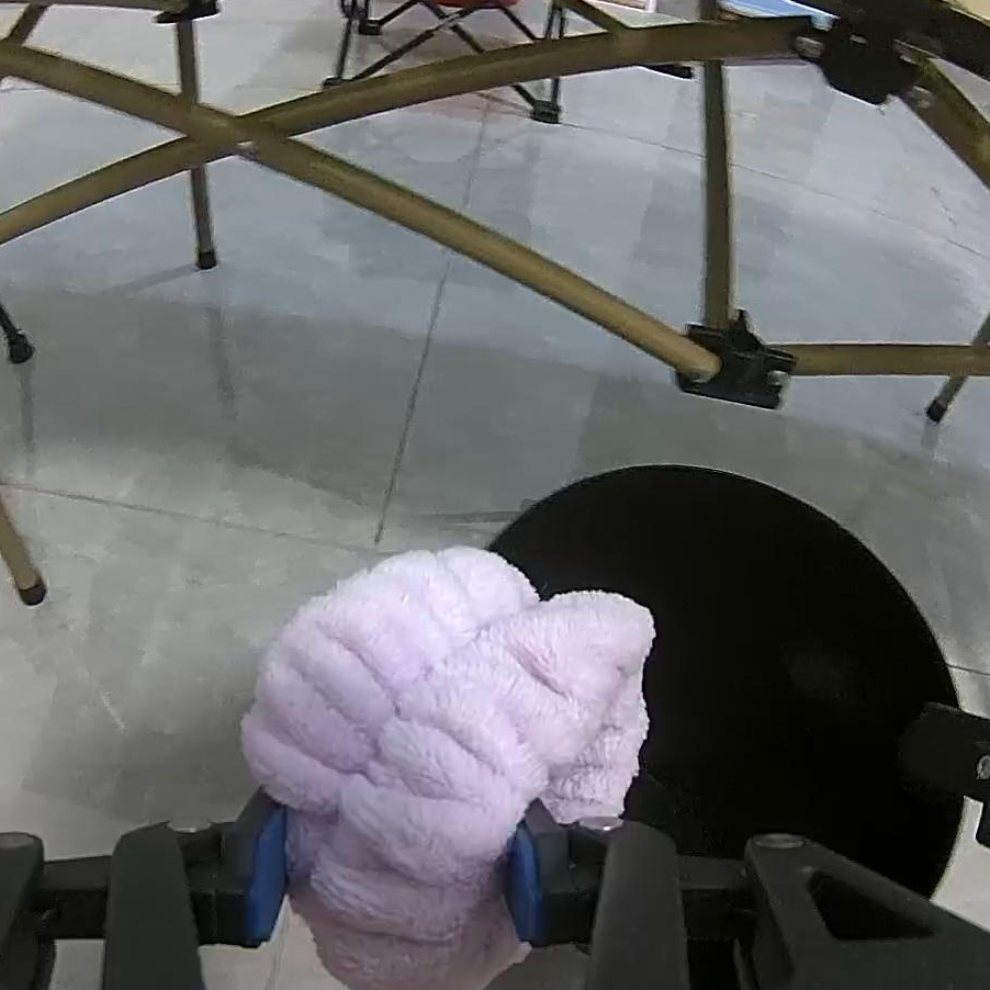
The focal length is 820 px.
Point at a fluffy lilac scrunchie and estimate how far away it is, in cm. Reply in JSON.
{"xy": [423, 700], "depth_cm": 12.7}
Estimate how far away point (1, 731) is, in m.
0.533
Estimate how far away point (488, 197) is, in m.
0.908
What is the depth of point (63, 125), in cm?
100.1
